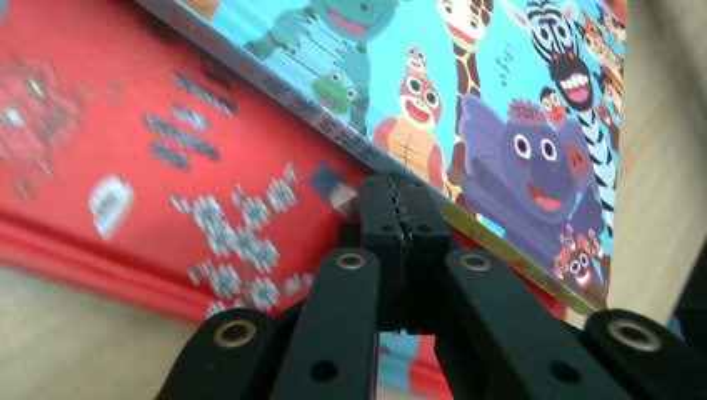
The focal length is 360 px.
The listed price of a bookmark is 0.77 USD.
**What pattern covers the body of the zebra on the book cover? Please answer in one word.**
Stripes

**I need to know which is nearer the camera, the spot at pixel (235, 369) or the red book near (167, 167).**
the spot at pixel (235, 369)

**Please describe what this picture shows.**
A black gripper is positioned over a blue book decorated with cartoon animals, which rests on top of a red illustrated book on a light-coloured surface.

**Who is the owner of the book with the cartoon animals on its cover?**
The photo does not show who owns that book.

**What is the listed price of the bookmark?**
0.77 USD

